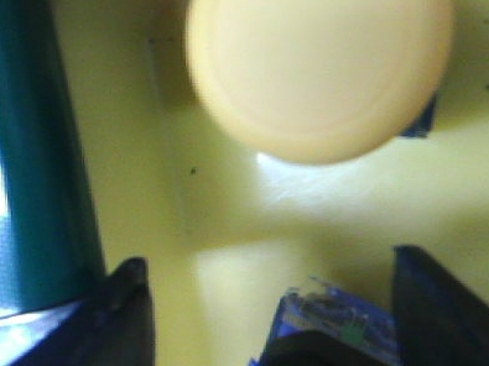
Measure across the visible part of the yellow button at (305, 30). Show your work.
Actual size ≈ 3.8 cm
Edges: (187, 30), (450, 30)
Size in pixels = 450 - 187 = 263 px
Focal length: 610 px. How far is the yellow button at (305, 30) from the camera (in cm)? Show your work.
Depth = focal length · actual size / size in pixels = 610 · 3.8 / 263 = 8.8 cm
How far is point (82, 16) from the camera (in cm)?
15.0
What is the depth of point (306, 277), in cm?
16.7
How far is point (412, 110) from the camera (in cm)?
8.5
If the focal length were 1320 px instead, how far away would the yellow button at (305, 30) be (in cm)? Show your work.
Depth = focal length · actual size / size in pixels = 1320 · 3.8 / 263 = 19.1 cm
